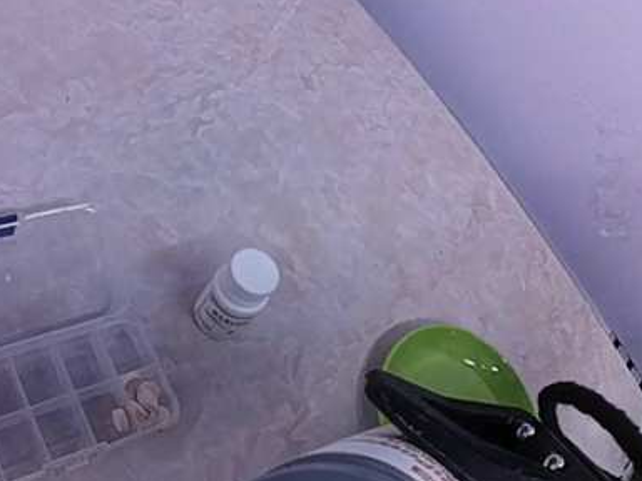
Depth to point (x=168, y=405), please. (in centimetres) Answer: 31cm
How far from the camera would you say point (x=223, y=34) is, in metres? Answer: 0.52m
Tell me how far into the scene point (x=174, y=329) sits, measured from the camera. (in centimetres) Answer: 34cm
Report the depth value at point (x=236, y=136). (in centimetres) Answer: 45cm
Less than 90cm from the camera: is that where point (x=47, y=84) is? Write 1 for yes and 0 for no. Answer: 1
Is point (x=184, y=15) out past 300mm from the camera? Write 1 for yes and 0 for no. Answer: 1
